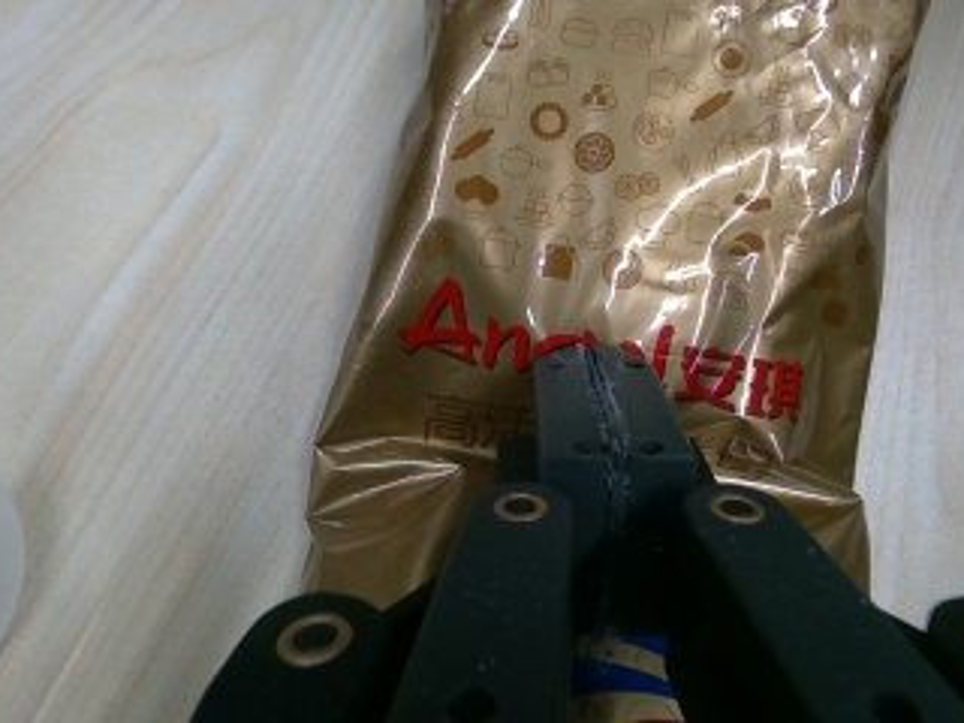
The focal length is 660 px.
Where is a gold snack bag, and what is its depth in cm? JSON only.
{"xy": [634, 203], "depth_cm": 9.7}
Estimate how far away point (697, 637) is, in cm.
6.6
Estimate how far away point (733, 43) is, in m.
0.098
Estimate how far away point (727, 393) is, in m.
0.095
